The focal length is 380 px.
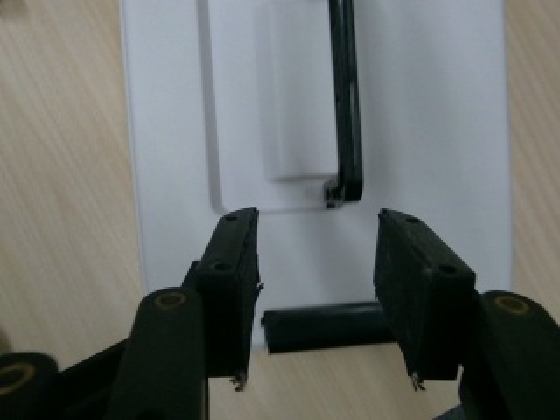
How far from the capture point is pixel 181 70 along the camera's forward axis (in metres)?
0.19

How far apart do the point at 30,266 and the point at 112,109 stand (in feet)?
0.30

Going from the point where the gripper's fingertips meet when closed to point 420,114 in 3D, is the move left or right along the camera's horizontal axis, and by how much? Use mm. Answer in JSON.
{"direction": "right", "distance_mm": 66}

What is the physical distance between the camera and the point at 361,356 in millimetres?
204

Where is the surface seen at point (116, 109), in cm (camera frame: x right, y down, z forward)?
(-8.3, -5.1, 19.4)

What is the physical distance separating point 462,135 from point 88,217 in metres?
0.20

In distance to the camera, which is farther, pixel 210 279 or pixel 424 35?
pixel 424 35

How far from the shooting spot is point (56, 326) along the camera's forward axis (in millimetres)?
196

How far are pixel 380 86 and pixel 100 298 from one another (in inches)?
7.23

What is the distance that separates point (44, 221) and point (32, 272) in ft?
0.09

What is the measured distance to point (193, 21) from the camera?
0.609 ft

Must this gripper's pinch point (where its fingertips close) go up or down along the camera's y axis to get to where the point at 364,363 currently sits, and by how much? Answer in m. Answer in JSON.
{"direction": "down", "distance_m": 0.076}

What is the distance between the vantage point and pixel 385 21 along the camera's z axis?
19.9 centimetres

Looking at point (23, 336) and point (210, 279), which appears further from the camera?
point (23, 336)

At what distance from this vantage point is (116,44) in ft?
0.63

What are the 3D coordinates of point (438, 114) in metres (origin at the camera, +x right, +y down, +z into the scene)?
(0.084, -0.051, 0.202)

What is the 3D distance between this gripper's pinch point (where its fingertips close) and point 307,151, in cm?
8.0

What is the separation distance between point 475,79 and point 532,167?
0.190 feet

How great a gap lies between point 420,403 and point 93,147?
0.723ft

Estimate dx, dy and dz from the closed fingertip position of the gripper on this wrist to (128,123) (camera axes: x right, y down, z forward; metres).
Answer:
(-0.085, -0.050, 0.078)

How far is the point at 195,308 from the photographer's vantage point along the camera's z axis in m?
0.07

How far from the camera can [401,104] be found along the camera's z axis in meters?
0.20

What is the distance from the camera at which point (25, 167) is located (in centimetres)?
19.2

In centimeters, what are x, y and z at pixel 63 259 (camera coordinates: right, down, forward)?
(-11.1, 2.6, 19.5)
